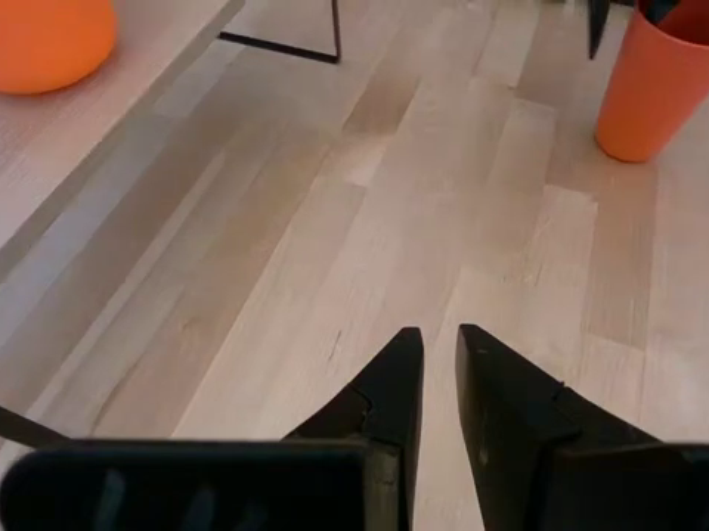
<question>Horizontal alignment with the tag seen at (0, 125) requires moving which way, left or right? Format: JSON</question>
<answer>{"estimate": null}</answer>
<question>hmm, the red cup seen at (674, 74)... left of my hand or right? Format: JSON</question>
<answer>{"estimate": "right"}</answer>
